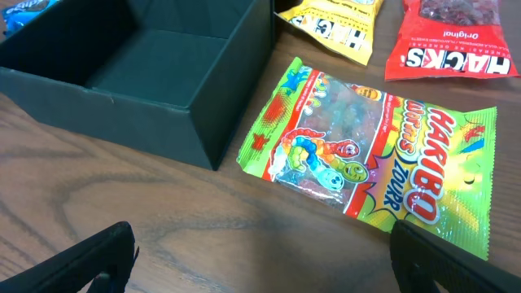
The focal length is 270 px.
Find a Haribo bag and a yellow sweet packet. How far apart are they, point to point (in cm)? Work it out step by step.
Haribo bag: pixel (386, 155), depth ≈ 20.3 cm
Yellow sweet packet: pixel (337, 20), depth ≈ 29.9 cm
Offset in the image plane ≈ 14.9 cm
Depth offset = 29.9 − 20.3 = 9.6 cm
Total distance = √(offset in the image plane² + depth offset²) = √(14.9² + 9.6²) = 17.7 cm
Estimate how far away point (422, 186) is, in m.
0.193
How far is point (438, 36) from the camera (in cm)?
26.9
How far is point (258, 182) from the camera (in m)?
0.219
